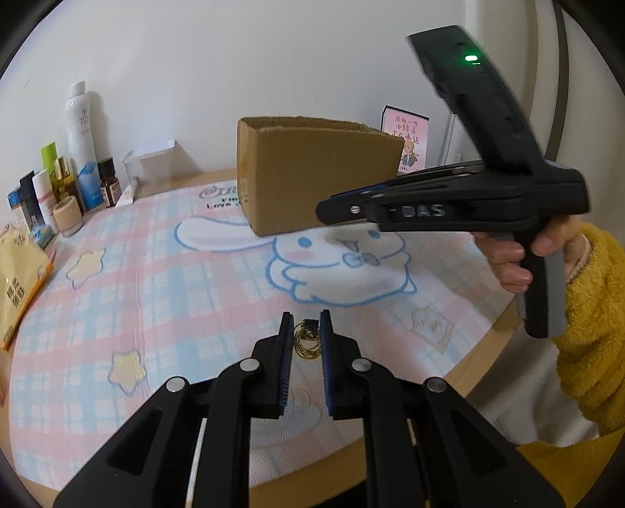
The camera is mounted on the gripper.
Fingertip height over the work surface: 4 cm
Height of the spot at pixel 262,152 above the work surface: 9 cm
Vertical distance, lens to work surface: 15 cm
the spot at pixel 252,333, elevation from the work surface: 0 cm
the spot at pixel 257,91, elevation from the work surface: 15 cm
